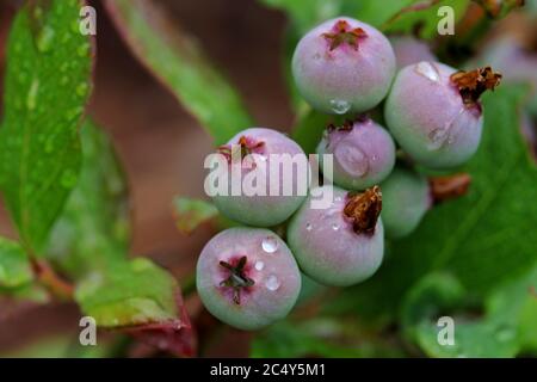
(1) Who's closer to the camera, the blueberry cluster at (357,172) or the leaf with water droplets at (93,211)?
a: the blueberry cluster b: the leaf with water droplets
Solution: a
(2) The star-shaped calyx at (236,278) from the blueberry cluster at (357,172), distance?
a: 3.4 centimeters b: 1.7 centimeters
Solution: b
